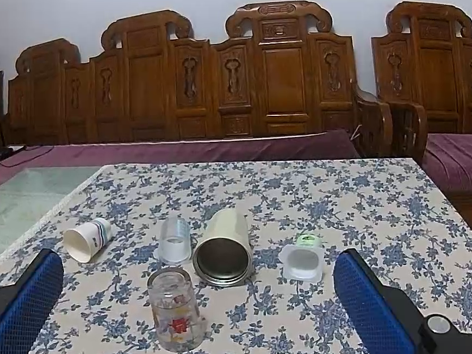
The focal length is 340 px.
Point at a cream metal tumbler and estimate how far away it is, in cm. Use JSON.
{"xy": [223, 248], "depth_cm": 51.8}
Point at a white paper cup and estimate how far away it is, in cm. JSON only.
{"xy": [86, 238], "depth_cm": 58.5}
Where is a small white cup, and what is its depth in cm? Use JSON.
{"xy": [304, 258], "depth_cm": 48.4}
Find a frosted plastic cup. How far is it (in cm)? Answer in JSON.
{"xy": [174, 238], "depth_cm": 56.6}
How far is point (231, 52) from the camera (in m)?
1.588
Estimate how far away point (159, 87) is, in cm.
171.0
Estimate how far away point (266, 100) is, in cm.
157.0
